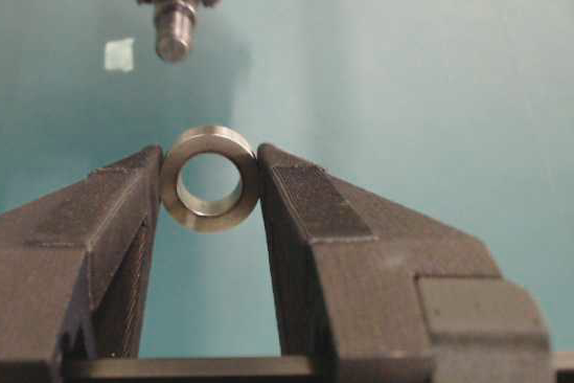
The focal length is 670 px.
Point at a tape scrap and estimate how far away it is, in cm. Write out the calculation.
Pixel: (119, 55)
Edge pixels: (104, 55), (133, 55)
Size in the image = 133 - 104 = 29 px
Actual size ~ 1.2 cm
Distance from the camera = focal length * actual size / size in the image = 670 * 1.2 / 29 = 27.7 cm
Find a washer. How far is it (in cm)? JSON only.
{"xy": [210, 179], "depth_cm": 26.2}
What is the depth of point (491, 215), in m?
0.269
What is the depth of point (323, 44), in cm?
30.2
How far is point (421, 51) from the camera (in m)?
0.307
